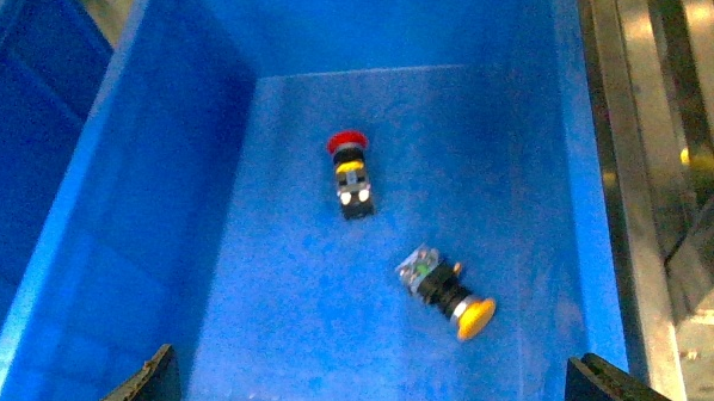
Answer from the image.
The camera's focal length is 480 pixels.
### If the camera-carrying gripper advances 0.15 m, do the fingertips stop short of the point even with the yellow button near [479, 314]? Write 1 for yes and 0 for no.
1

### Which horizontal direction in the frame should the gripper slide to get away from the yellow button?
Left

